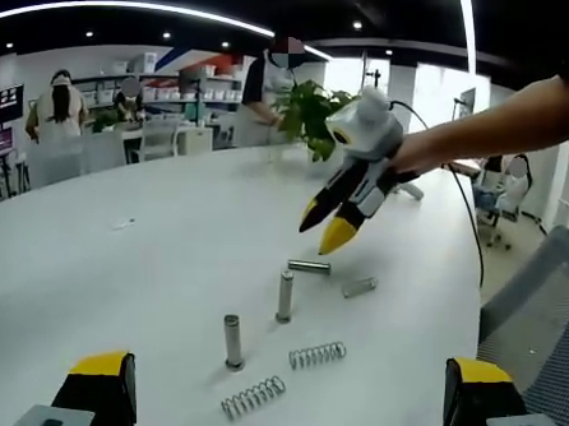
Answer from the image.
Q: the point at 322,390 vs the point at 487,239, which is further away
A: the point at 487,239
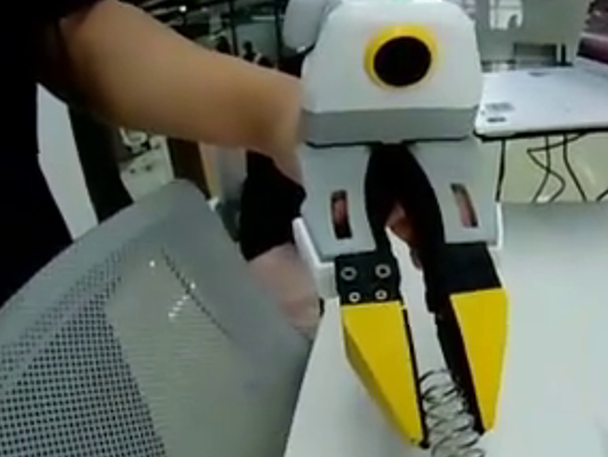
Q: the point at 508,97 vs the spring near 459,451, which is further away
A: the point at 508,97
